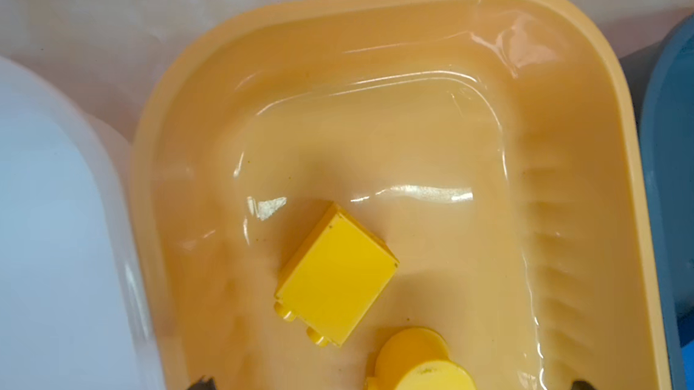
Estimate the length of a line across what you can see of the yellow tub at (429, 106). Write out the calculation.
Real size ≈ 16.4 cm
Edge pixels: (150, 309), (649, 240)
Size in the image = √((649 − 150)² + (309 − 240)²) = 504 px
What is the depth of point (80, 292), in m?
0.16
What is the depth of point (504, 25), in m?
0.15
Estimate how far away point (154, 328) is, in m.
0.11
